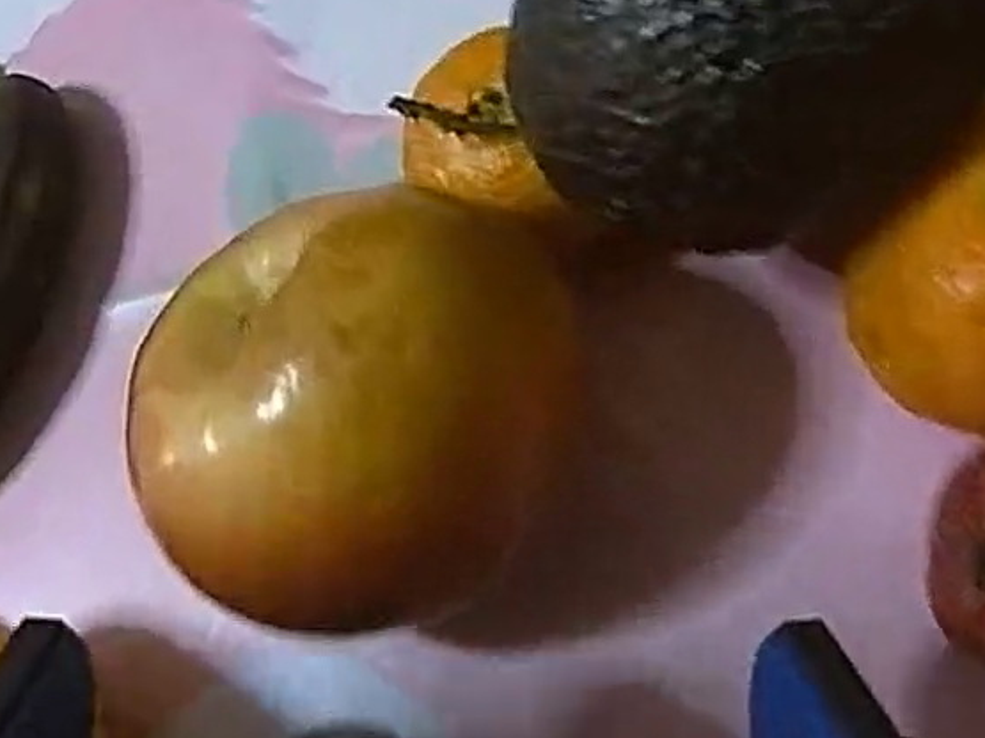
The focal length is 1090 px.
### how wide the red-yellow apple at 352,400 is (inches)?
Best guess: 2 in.

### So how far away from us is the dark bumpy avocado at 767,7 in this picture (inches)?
About 4 in.

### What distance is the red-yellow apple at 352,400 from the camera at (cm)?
Close to 12 cm.

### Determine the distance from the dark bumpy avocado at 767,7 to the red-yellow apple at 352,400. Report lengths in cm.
My estimate is 6 cm.

